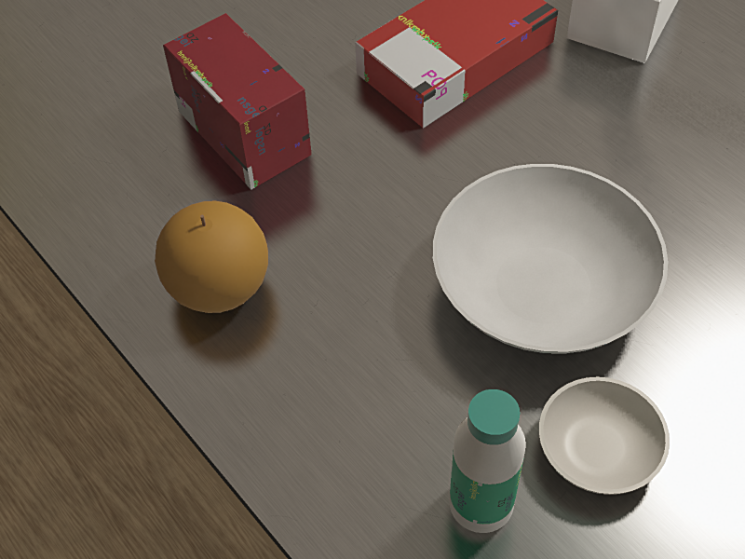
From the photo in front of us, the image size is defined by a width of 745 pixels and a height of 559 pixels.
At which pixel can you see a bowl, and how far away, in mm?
(604, 435), 764 mm

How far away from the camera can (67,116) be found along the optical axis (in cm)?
96.0

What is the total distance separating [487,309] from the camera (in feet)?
2.698

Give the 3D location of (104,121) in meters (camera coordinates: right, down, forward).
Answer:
(-0.235, -0.138, 0.955)

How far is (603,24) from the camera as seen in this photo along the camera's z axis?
0.967m

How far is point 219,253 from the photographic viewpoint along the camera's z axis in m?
0.780

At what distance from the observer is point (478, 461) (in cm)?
65.2

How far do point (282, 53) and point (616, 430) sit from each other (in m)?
0.466

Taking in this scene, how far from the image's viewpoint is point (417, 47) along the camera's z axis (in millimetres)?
943

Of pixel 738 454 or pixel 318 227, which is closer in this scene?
pixel 738 454

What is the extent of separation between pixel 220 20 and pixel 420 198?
225 mm

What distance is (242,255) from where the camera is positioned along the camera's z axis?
787 mm

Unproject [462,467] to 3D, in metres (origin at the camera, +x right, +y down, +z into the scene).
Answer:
(0.055, 0.115, 0.666)

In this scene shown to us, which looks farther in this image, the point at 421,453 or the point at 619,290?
the point at 619,290

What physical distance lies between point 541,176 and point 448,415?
21.0 cm

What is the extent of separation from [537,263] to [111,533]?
1104 mm

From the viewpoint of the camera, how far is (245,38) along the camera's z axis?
0.897 metres

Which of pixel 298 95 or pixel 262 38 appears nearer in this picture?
pixel 298 95
